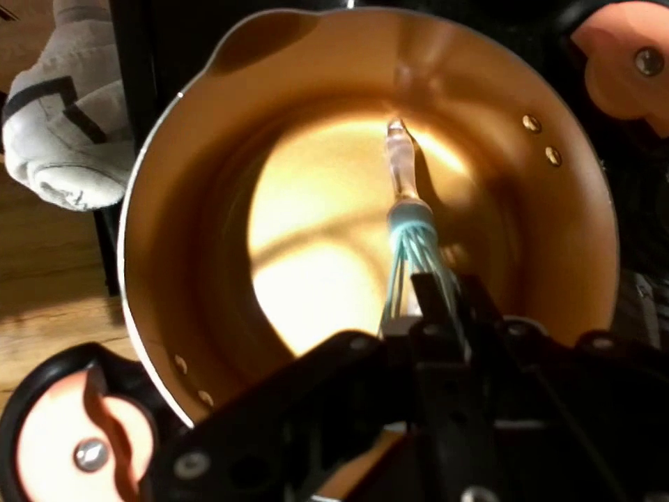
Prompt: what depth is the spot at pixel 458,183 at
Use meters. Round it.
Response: 0.35

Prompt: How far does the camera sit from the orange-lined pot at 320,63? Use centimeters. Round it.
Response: 28

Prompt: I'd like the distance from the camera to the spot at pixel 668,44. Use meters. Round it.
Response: 0.21

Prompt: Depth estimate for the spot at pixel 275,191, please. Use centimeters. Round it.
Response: 35

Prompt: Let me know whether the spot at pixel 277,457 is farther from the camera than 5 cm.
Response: yes

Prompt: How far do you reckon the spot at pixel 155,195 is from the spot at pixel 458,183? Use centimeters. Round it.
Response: 20

